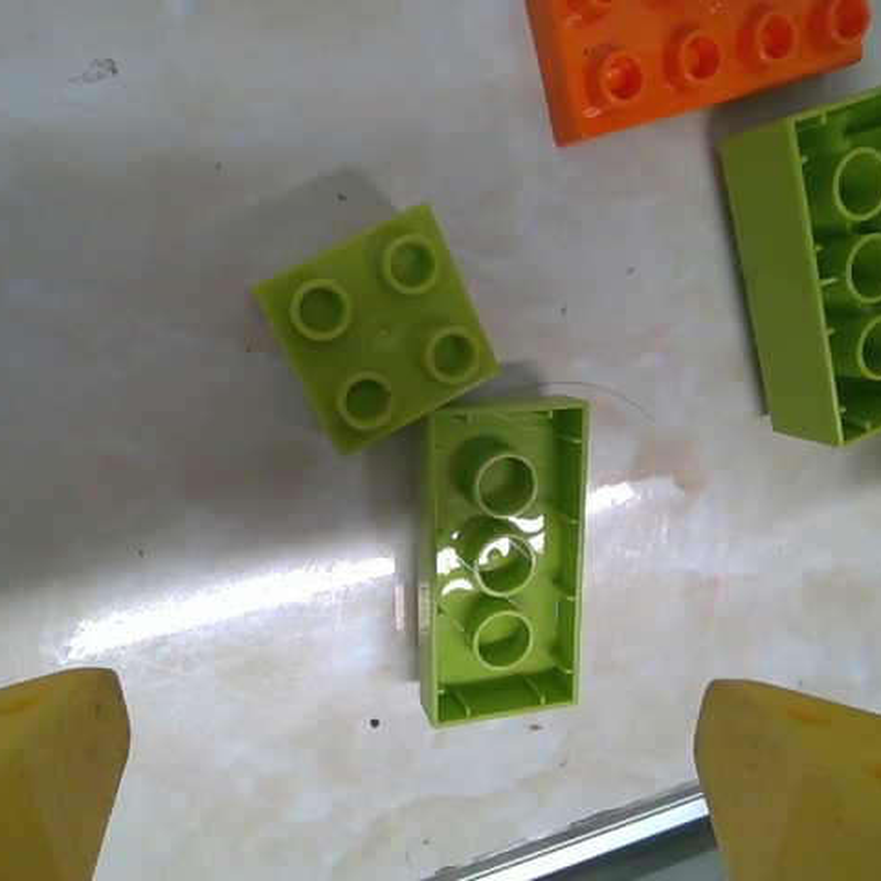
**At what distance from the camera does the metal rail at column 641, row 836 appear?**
roughly 7.1 in

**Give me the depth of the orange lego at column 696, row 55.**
roughly 5.2 in

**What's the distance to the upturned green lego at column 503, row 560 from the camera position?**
roughly 5.6 in

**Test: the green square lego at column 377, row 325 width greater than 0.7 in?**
yes

